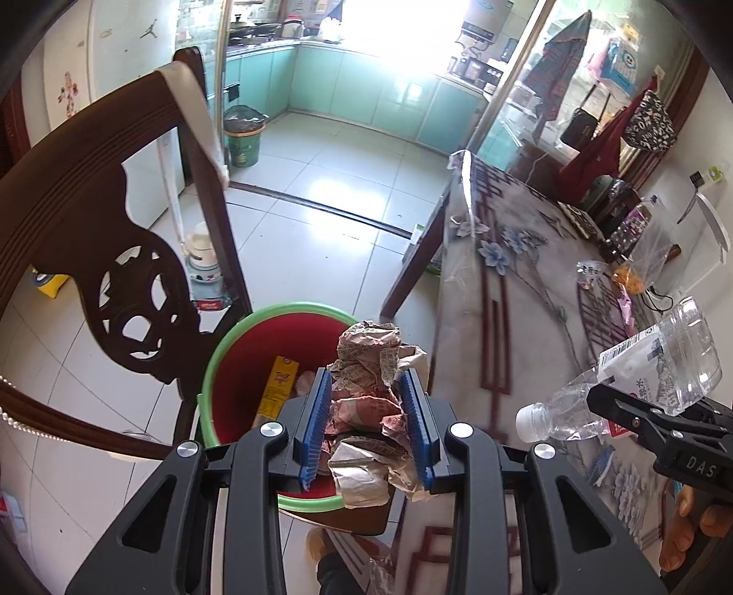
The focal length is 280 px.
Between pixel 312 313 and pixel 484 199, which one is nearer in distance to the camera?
pixel 312 313

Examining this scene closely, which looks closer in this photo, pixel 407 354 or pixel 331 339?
pixel 407 354

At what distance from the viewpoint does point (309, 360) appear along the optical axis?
0.424 metres

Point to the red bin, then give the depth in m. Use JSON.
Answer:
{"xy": [238, 347], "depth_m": 0.319}

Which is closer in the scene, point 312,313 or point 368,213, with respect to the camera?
point 312,313

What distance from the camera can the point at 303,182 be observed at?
1555 mm

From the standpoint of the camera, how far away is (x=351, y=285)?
1229mm

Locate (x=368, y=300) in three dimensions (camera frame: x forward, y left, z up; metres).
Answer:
(1.207, -0.004, 0.034)

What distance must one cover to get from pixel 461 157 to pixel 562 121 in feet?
2.287

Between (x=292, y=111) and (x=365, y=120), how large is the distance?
0.728 m

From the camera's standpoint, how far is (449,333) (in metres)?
0.315

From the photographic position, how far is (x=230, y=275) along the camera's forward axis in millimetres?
459

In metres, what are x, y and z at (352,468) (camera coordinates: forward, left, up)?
(0.098, 0.006, -0.063)

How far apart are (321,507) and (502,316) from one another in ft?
0.988

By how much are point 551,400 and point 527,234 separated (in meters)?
0.398

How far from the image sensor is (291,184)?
152.2cm

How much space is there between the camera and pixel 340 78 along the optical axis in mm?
1840

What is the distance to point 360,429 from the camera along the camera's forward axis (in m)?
0.111
